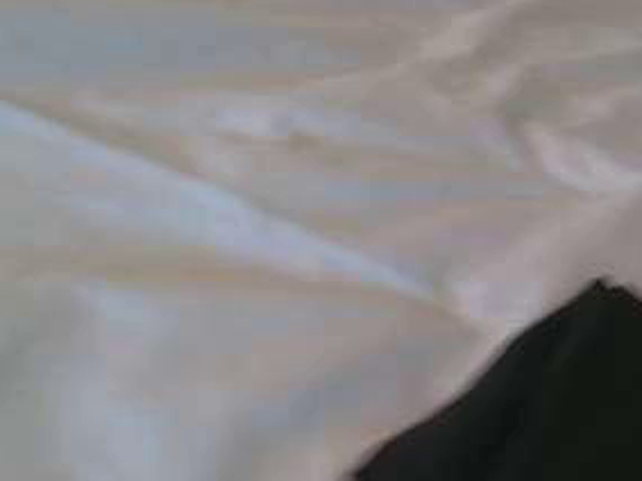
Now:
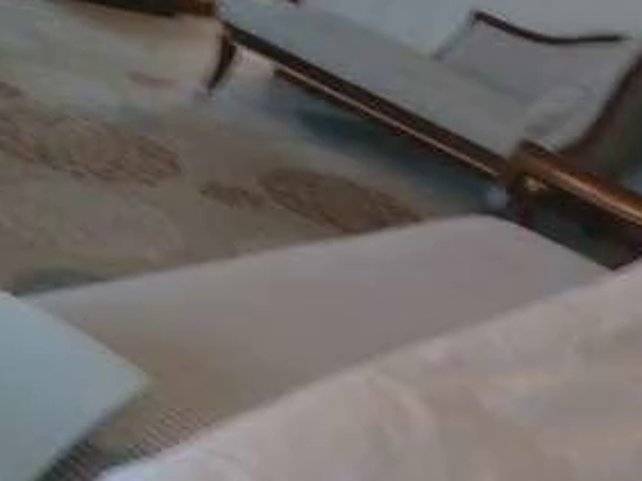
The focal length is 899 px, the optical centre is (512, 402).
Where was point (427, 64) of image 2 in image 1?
out of view
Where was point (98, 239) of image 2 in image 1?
out of view
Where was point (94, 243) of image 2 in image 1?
out of view
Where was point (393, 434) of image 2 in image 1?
out of view
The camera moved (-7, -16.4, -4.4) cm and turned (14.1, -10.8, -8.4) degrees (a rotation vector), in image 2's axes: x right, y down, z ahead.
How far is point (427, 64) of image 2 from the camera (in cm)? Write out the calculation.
Same point in image 1: out of view, so can't triangulate
Depth by eye ≈ 361.9 cm
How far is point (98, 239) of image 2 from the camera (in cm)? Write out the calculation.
Same point in image 1: out of view, so can't triangulate
Depth by eye ≈ 209.8 cm
